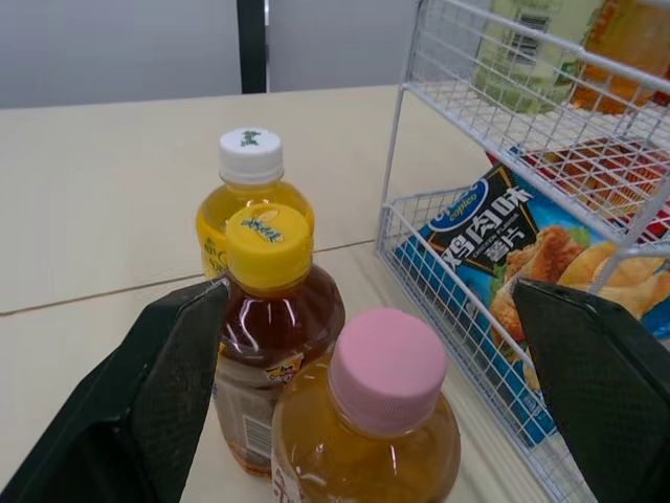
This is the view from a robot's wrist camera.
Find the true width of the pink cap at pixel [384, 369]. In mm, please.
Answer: 27 mm.
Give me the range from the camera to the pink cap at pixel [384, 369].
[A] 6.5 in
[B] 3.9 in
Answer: [B]
